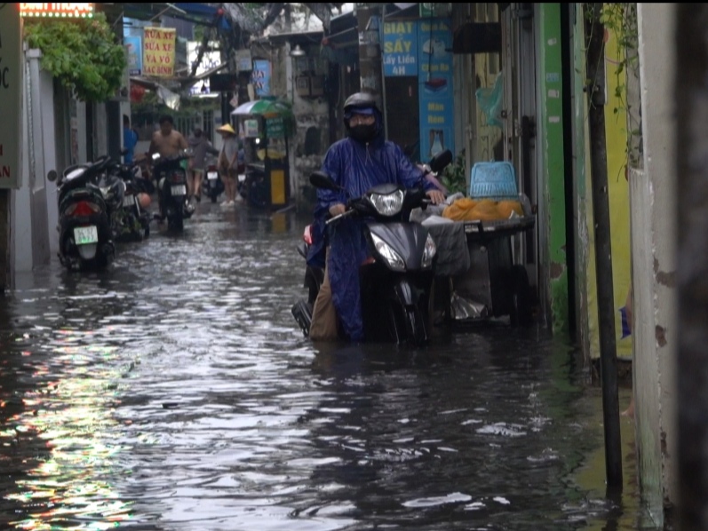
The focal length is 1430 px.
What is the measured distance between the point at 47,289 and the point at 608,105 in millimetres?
8021

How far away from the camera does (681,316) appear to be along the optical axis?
3.61 feet

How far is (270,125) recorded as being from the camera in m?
32.6

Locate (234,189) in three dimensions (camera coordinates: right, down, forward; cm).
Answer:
(-284, -181, 3406)

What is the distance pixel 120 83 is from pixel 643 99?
56.1 feet

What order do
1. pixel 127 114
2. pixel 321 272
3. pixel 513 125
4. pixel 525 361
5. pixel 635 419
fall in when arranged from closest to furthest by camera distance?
pixel 635 419
pixel 525 361
pixel 321 272
pixel 513 125
pixel 127 114

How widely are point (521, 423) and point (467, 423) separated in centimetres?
25

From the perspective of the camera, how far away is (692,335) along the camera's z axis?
1.08 metres

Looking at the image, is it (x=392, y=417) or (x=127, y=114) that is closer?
(x=392, y=417)

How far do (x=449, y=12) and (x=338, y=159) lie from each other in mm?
10633

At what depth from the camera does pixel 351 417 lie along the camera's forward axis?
6828 mm

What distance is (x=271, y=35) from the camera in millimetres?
35205

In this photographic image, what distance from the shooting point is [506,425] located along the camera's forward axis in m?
6.52

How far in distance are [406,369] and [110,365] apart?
1.87m

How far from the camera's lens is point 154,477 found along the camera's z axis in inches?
220

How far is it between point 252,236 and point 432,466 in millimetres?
16209

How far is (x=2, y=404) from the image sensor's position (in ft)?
24.5

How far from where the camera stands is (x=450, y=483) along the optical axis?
17.6 ft

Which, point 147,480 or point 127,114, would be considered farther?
point 127,114

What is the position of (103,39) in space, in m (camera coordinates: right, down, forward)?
(-3.55, -3.20, 20.23)

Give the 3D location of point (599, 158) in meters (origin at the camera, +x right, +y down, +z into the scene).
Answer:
(0.85, -0.37, 4.92)

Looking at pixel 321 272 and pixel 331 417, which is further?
pixel 321 272

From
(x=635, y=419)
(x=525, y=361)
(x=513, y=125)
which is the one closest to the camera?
(x=635, y=419)
